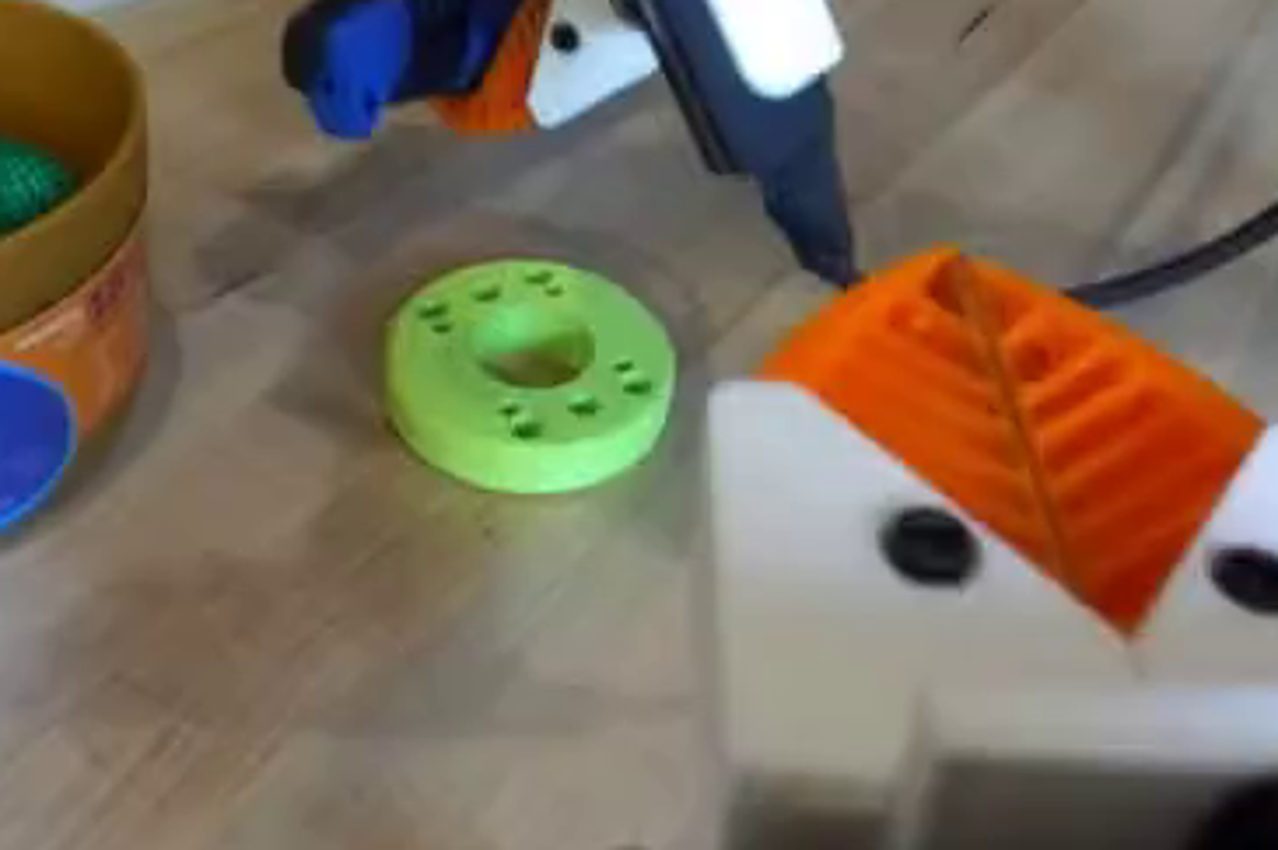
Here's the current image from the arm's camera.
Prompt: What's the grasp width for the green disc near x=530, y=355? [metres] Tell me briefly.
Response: Edge to edge, the green disc near x=530, y=355 spans 0.09 m.

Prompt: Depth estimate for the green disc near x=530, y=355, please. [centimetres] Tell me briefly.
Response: From the lens, the green disc near x=530, y=355 is about 41 cm away.

